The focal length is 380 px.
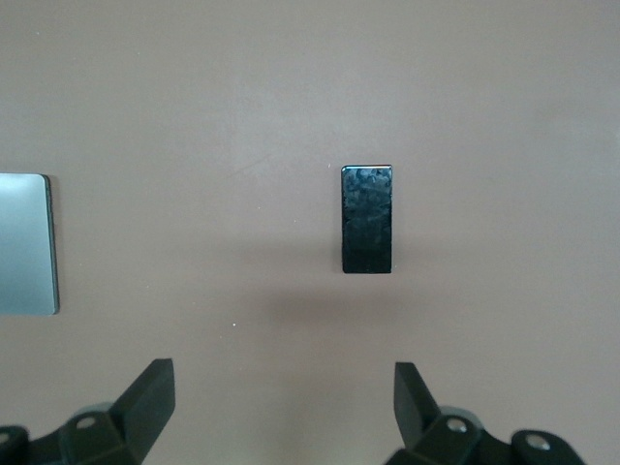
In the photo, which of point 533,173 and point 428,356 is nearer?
point 533,173

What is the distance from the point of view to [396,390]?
14.1cm

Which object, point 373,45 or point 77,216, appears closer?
point 373,45

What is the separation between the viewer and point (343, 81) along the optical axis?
518mm

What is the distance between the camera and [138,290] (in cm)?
56.2

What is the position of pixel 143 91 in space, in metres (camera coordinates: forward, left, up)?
(0.521, 0.236, 0.199)

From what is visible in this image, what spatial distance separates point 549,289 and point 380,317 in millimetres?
259

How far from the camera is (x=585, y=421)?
1.942ft

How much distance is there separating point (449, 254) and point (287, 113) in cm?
31.2

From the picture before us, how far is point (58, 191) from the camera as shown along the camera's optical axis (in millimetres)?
540

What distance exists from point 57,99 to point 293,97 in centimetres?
33.1

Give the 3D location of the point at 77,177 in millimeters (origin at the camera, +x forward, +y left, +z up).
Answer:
(538, 340, 81)

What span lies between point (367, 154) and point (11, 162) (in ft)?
1.681

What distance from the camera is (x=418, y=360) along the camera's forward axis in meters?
0.577

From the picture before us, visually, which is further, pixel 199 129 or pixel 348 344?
pixel 348 344

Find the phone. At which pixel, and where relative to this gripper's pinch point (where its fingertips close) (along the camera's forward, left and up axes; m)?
(367, 221), offset (0.376, -0.090, 0.078)

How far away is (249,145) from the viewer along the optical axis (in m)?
0.531

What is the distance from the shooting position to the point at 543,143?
529mm
